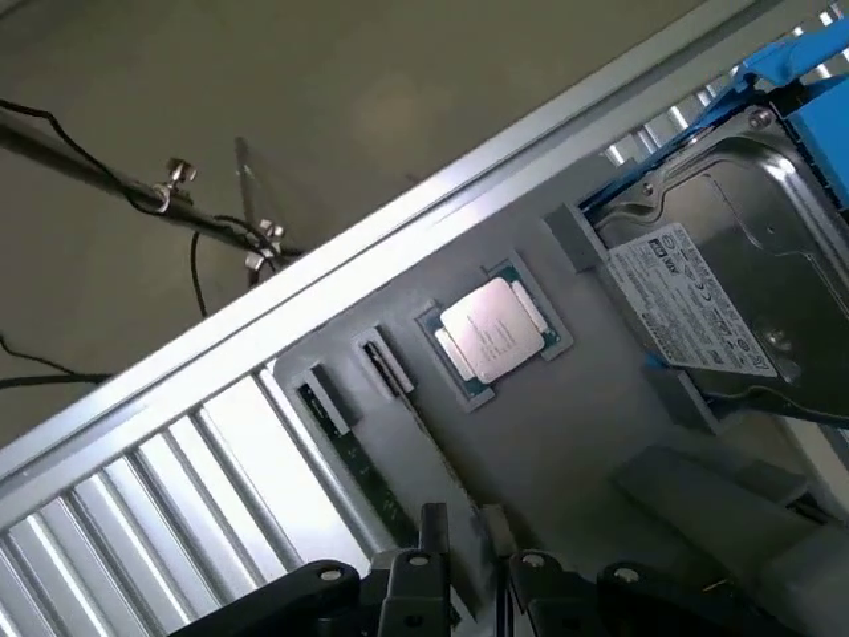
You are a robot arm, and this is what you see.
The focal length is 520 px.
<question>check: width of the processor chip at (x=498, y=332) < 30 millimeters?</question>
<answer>No.</answer>
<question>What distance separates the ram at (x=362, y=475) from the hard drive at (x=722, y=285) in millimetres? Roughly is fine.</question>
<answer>171 millimeters.</answer>
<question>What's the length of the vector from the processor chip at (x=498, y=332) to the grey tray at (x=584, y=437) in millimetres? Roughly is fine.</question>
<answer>72 millimeters.</answer>
